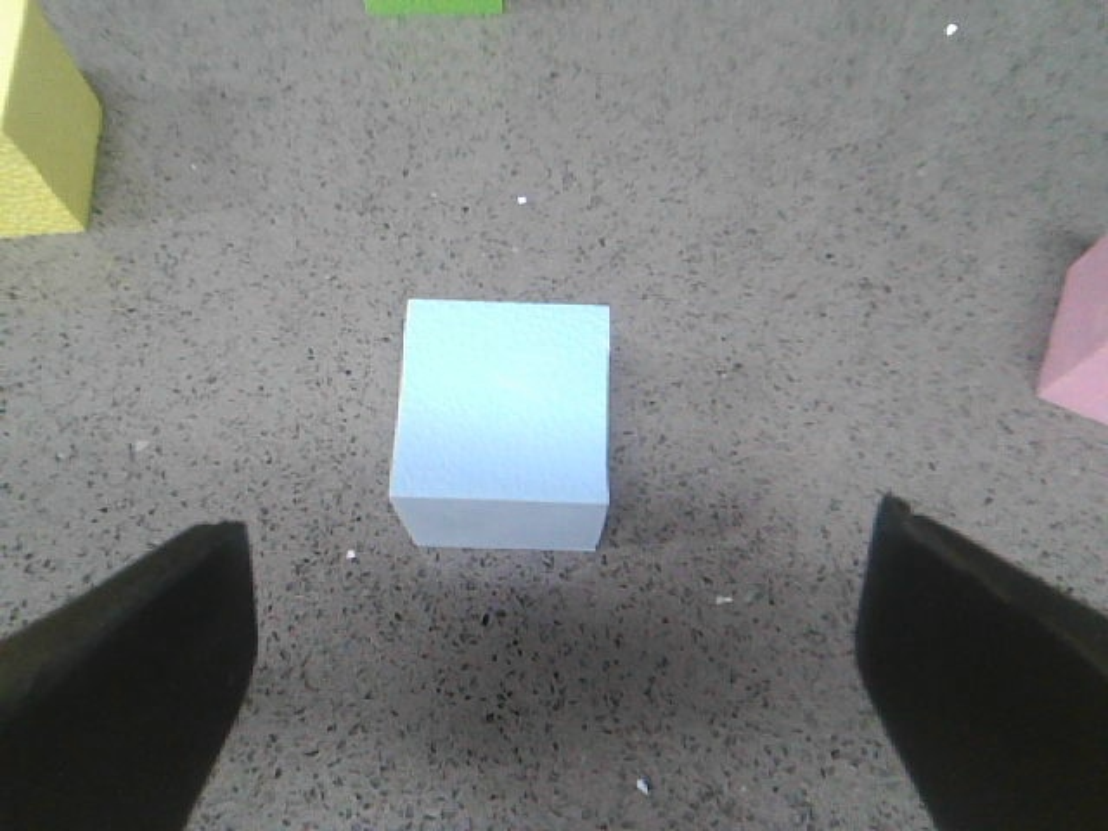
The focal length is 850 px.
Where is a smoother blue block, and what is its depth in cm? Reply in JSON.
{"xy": [502, 425], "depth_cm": 23.5}
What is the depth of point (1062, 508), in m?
0.289
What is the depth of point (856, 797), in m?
0.252
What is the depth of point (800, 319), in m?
0.319
